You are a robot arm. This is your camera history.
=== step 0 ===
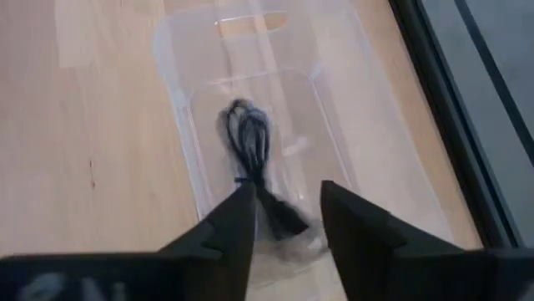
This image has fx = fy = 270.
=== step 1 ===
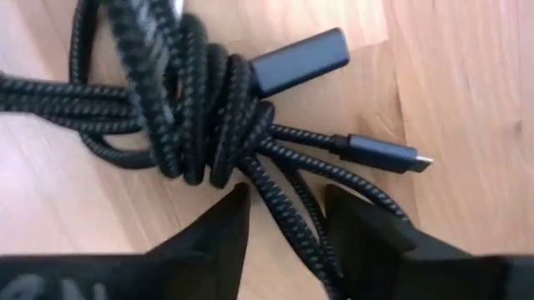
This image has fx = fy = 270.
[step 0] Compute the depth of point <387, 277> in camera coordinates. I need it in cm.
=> 6.3 cm
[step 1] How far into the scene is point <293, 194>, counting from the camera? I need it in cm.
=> 9.9 cm
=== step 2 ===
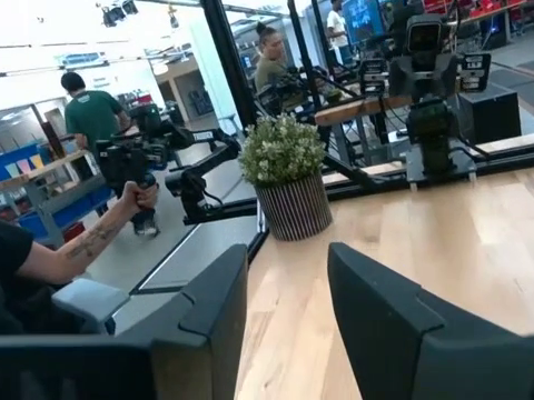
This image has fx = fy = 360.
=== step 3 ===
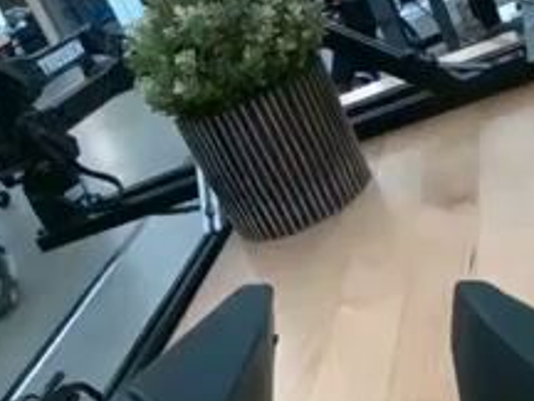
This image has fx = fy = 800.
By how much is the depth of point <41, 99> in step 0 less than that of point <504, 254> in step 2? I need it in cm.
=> 24.1 cm
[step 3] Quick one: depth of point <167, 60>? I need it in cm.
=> 59.1 cm
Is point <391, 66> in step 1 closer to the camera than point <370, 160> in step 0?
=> Yes
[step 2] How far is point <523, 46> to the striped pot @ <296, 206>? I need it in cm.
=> 647.5 cm
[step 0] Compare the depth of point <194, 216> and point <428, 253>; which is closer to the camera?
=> Point <428, 253>
